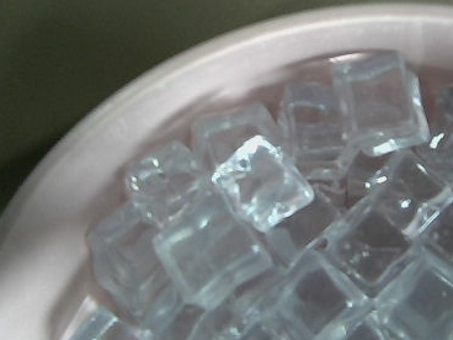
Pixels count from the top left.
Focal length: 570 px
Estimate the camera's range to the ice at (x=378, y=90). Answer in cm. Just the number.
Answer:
15
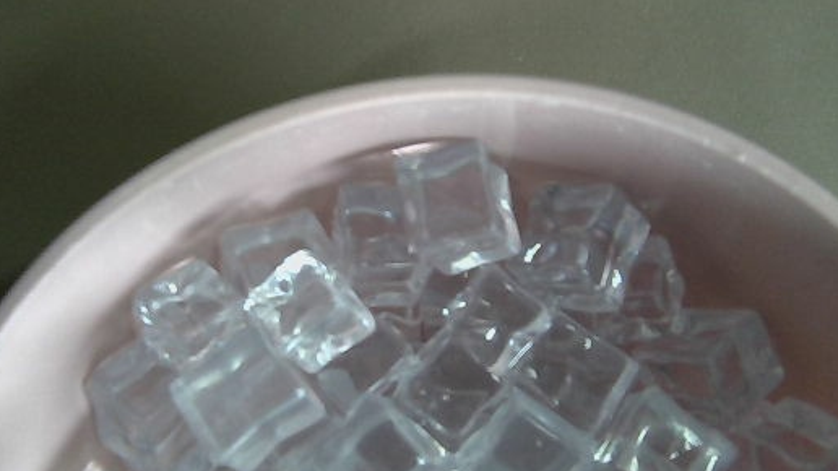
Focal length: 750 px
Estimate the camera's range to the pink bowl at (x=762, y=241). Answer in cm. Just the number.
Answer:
15
